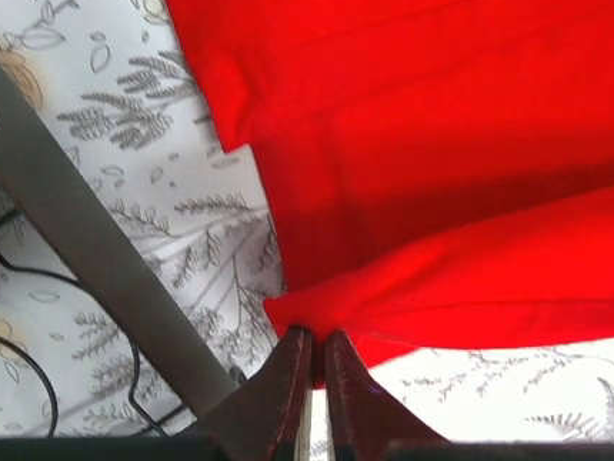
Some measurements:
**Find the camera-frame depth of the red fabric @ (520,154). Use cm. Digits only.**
21.4

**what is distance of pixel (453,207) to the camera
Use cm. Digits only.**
21.6

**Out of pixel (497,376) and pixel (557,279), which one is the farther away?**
pixel (497,376)

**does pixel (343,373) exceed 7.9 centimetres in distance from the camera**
Yes

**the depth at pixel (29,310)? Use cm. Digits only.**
20.8

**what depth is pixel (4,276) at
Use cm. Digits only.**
20.2

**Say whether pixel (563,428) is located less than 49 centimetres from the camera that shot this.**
Yes

